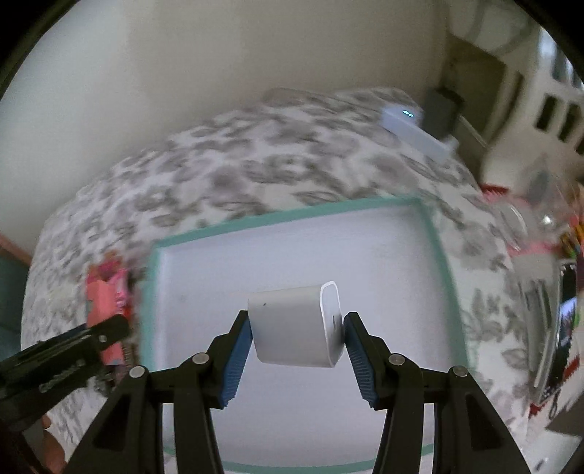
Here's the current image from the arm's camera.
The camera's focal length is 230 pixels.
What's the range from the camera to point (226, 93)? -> About 35.3 centimetres.
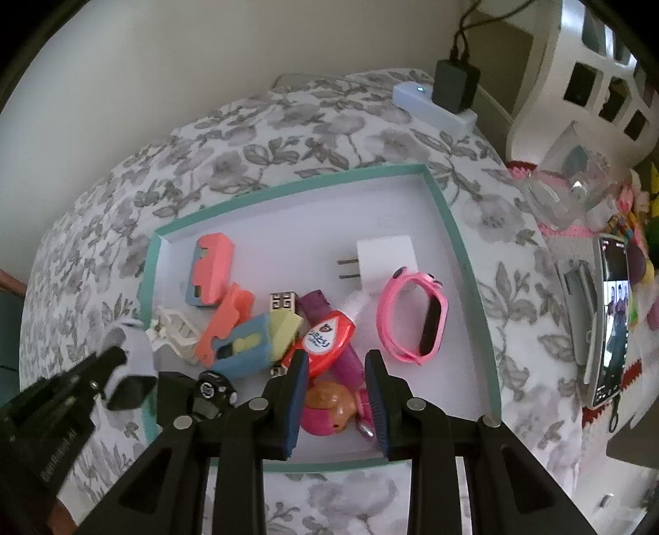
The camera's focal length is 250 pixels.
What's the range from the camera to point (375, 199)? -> About 22.8 centimetres.
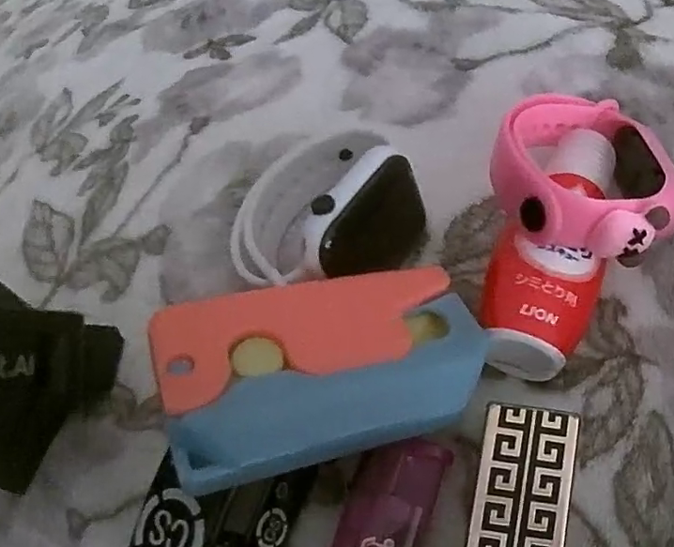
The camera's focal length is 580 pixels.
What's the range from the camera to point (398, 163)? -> About 14.5 centimetres.
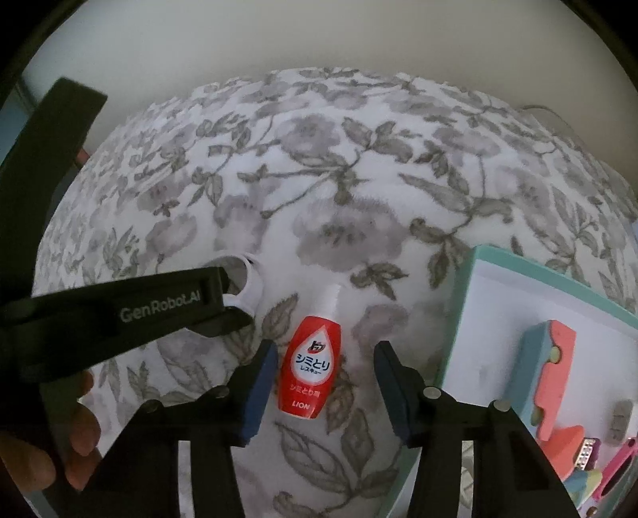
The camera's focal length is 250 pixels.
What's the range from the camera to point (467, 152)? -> About 17.3 centimetres.
